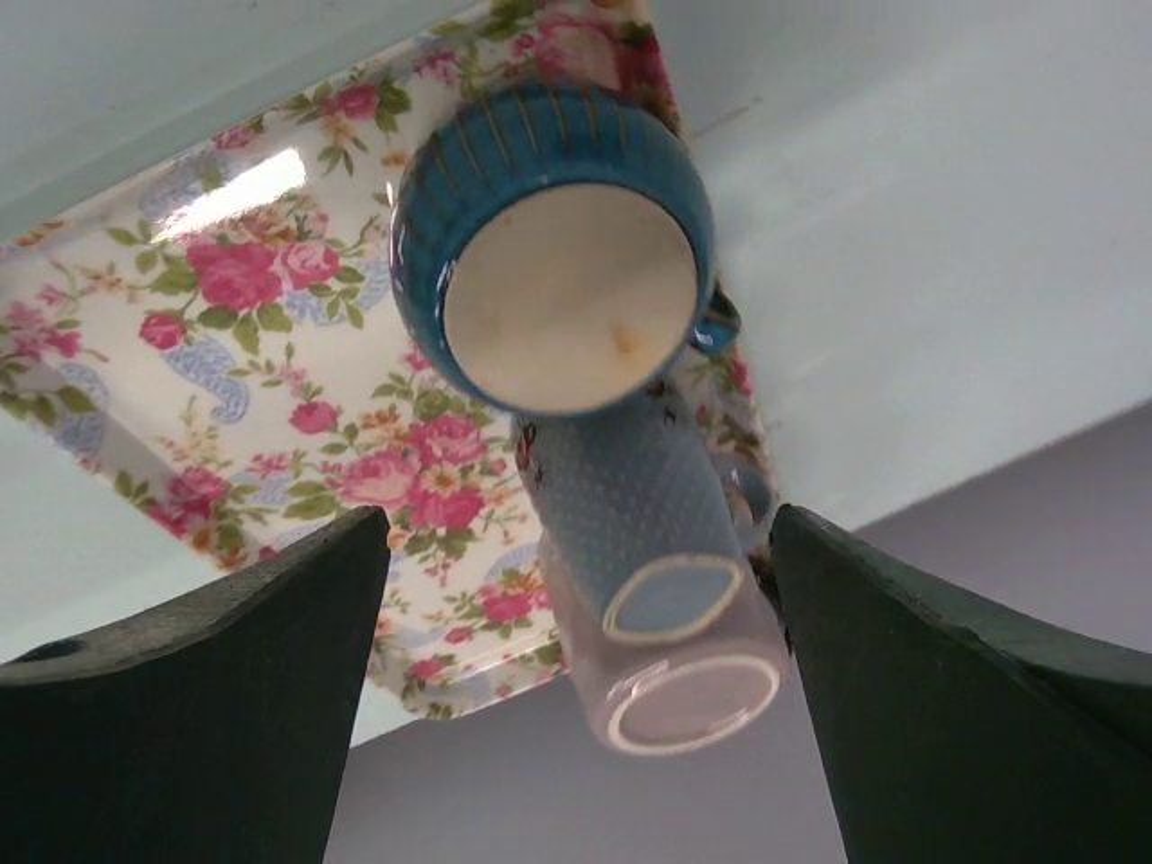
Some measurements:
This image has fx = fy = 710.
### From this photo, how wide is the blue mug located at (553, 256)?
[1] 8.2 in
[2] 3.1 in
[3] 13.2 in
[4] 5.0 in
2

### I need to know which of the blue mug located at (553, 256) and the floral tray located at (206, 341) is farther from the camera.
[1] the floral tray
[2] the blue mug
1

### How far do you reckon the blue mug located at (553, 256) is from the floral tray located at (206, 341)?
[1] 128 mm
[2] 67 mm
1

